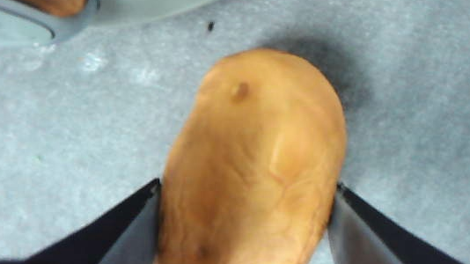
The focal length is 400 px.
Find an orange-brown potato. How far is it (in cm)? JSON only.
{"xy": [252, 184], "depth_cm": 10.1}
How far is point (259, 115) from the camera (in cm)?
10.4
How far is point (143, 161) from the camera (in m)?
0.172
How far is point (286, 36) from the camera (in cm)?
15.8
